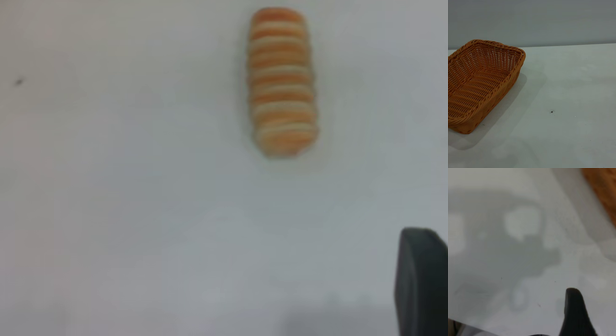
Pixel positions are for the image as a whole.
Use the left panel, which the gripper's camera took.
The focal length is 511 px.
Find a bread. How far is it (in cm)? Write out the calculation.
Pixel: (283, 82)
Endpoints: (247, 84), (315, 80)
Size in pixels = sqrt((315 - 247)^2 + (84 - 80)^2) = 68 px
Actual size ≈ 6.2 cm
Depth = focal length * actual size / size in pixels = 511 * 6.2 / 68 = 46.6 cm
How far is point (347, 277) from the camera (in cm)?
44.1
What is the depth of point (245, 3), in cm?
52.5
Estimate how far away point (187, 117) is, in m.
0.48
